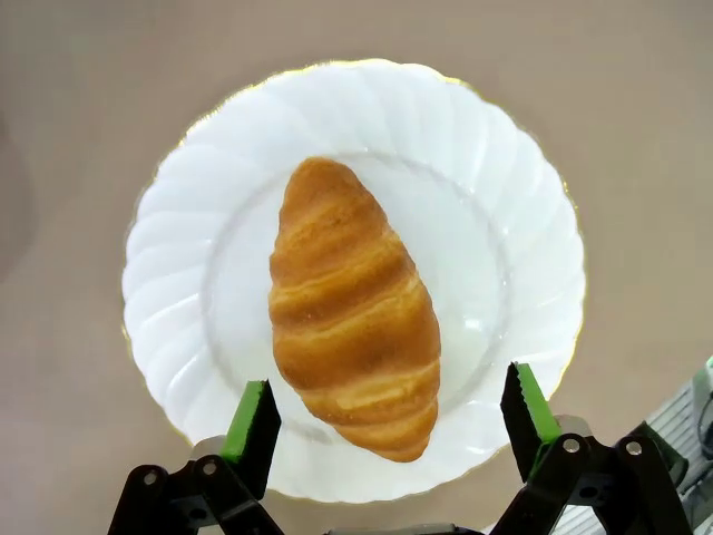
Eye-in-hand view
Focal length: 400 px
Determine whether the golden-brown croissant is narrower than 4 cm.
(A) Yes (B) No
(B) No
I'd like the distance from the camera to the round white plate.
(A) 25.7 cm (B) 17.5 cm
(B) 17.5 cm
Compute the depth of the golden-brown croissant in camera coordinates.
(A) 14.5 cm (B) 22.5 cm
(A) 14.5 cm
